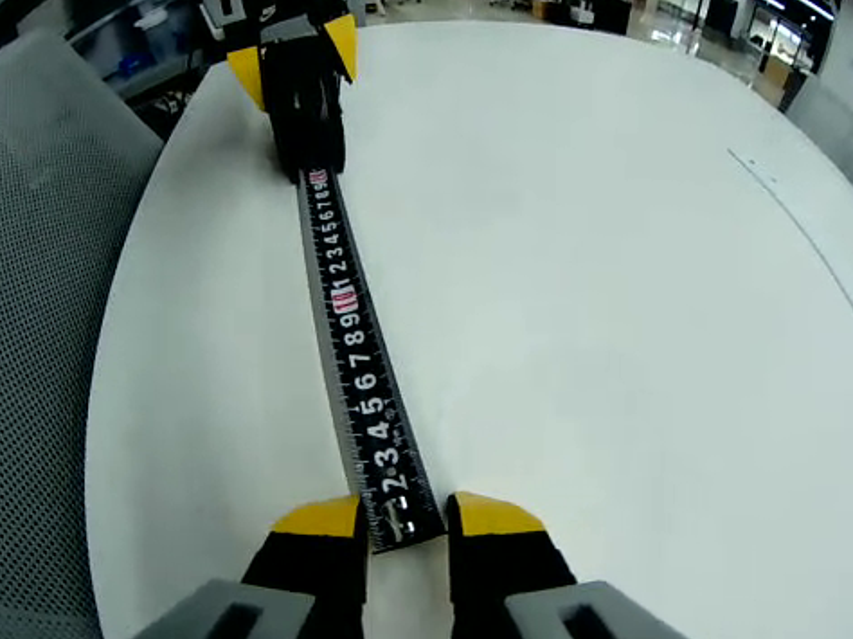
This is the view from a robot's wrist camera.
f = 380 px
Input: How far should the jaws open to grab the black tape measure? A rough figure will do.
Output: 25 mm.
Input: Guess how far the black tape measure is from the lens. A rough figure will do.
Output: 128 mm.
